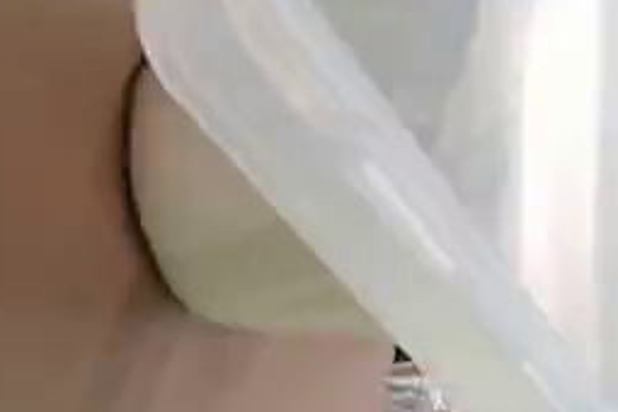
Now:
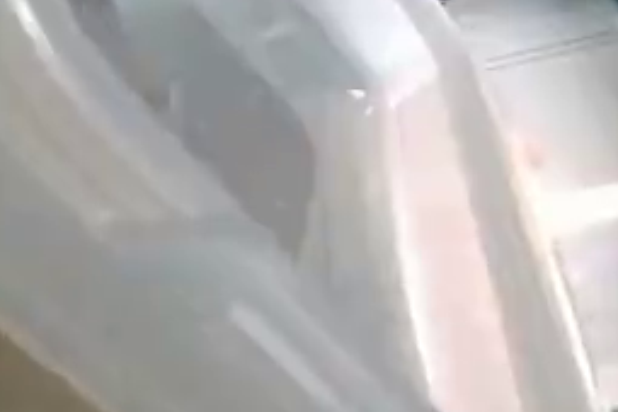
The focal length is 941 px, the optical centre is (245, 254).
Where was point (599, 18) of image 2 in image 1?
out of view
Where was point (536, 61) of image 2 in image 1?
out of view
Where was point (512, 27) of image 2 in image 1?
out of view
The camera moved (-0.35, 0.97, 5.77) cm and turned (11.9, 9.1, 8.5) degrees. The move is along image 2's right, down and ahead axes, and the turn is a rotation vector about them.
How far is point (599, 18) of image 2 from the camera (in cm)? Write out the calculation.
Same point in image 1: out of view, so can't triangulate
Depth ≈ 728.1 cm
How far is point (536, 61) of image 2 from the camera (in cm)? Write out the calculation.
Same point in image 1: out of view, so can't triangulate
Depth ≈ 735.1 cm
